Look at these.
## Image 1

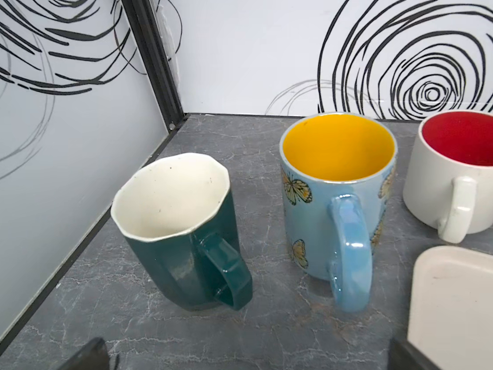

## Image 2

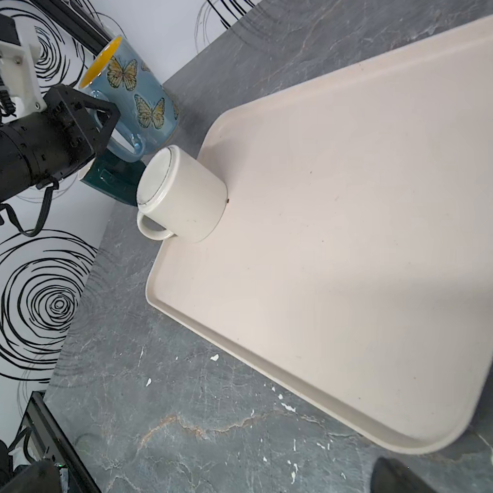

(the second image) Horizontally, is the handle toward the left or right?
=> Left.
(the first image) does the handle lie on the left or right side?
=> Right.
